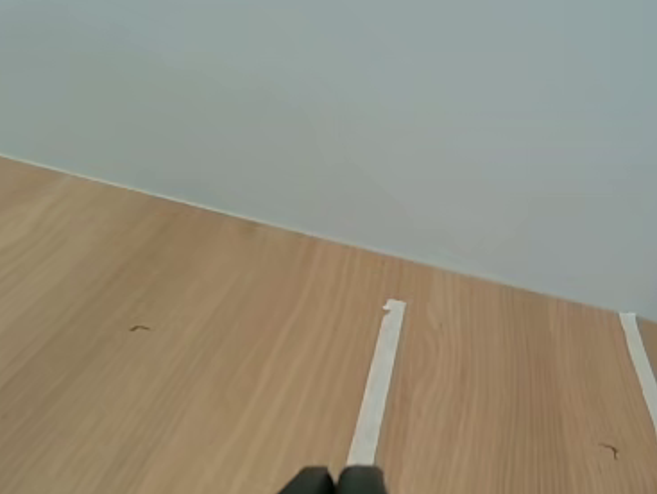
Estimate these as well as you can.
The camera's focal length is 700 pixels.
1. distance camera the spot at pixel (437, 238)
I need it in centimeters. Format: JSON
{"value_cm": 47.9}
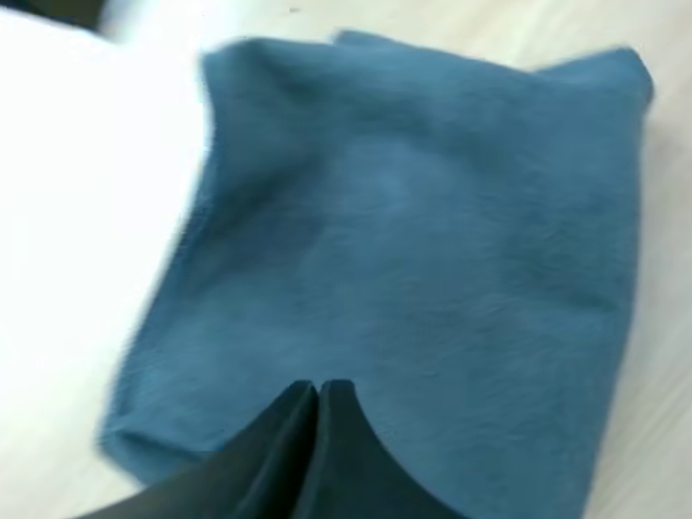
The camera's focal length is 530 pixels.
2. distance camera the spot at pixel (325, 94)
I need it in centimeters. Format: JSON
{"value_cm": 22.7}
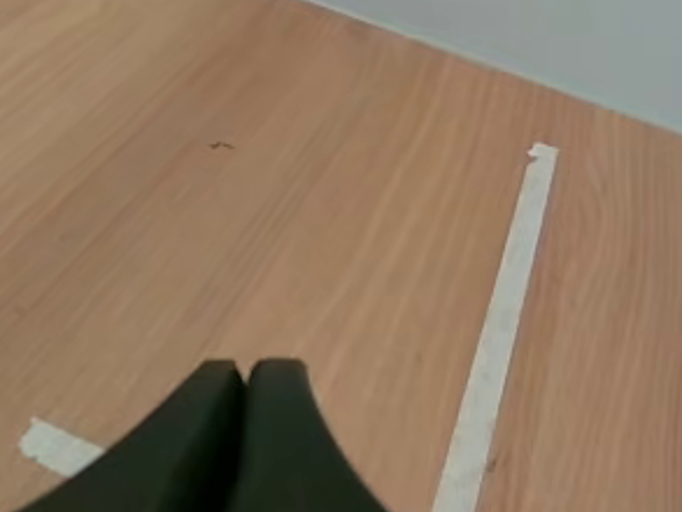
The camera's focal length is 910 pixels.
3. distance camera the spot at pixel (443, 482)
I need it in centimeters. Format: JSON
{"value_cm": 27.5}
